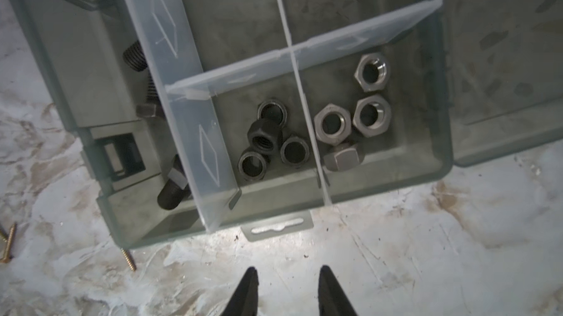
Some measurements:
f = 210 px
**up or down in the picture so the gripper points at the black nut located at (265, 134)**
Up.

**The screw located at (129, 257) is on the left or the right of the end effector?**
Left.

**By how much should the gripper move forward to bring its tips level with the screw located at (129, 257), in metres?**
About 0.071 m.

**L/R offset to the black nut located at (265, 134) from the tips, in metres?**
Left 0.013 m.

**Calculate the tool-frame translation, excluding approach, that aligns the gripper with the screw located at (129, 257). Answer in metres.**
Left 0.141 m, down 0.072 m.

